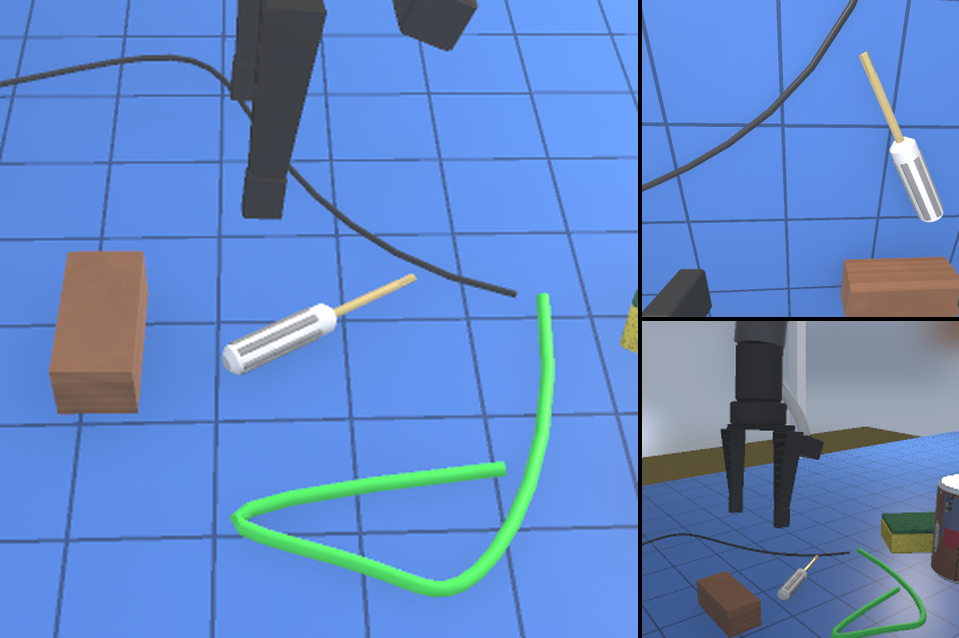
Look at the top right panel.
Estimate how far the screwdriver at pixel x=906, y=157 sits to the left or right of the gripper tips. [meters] right: 0.038 meters
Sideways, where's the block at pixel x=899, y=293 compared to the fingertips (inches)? right: 1.6 inches
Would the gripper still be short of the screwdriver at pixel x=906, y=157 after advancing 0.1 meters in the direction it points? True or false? false
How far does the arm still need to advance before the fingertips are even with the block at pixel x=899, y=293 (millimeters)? about 53 millimeters
